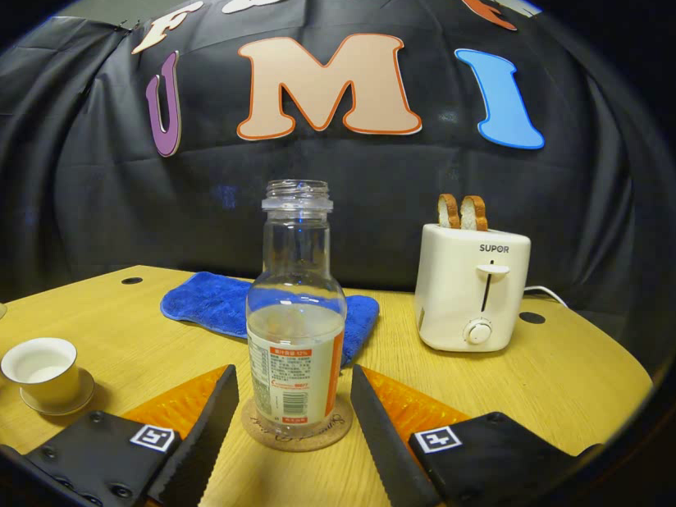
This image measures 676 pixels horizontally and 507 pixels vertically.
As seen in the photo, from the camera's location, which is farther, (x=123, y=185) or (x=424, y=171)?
(x=123, y=185)

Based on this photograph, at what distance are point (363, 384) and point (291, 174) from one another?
0.476 meters

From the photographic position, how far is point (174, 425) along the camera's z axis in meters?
0.065

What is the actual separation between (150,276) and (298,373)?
2.167 feet

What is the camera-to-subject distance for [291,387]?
13.4cm

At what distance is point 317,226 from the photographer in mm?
140

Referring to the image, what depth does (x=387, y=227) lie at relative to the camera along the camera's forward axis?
506 millimetres

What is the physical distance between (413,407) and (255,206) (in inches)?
20.85

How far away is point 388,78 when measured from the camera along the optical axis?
0.420 metres

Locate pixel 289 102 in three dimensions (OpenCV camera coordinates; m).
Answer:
(-0.091, -0.363, 0.464)

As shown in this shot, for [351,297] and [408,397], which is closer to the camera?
[408,397]

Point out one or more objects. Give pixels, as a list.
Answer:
- wooden table (563, 383)

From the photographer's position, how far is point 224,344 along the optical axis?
11.73 inches

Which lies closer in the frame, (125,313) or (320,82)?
(125,313)

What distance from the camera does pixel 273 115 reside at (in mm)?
475

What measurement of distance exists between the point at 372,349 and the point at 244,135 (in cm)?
53.0

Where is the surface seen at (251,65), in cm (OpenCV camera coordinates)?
(-18.3, -51.6, 44.7)

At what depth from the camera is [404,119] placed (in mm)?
441
